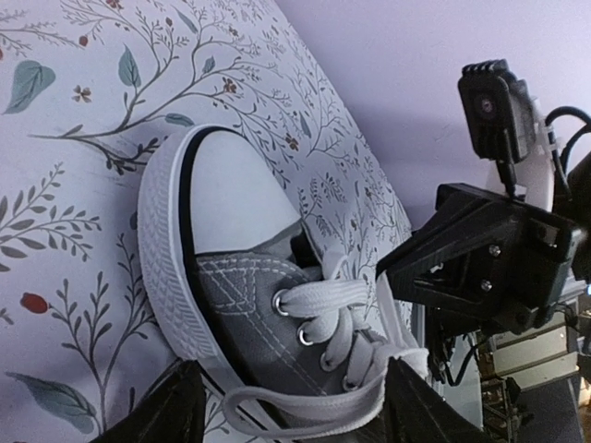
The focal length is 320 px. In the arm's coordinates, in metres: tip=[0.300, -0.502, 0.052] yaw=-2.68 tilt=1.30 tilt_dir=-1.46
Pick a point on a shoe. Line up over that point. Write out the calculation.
Shoe: at (249, 302)
Going straight down, the gripper lands at: (273, 378)
Error right in the image ≈ -0.018 m
Error up in the image ≈ 0.022 m
Image right, in the arm's axes = (cos(yaw), sin(yaw)) = (cos(-2.68), sin(-2.68)) = (-0.895, -0.445)
Image up, in the arm's axes = (-sin(yaw), cos(yaw)) = (0.445, -0.895)
Move = error right × image right + error up × image up = -0.018 × (-0.895, -0.445) + 0.022 × (0.445, -0.895) = (0.026, -0.012) m
New position = tip + move = (0.300, -0.502) + (0.026, -0.012) = (0.326, -0.514) m
Distance to move = √(0.026² + (-0.012)²) = 0.029 m
Lined up before the move (within 0.02 m)? 0.029 ≥ 0.02, so no
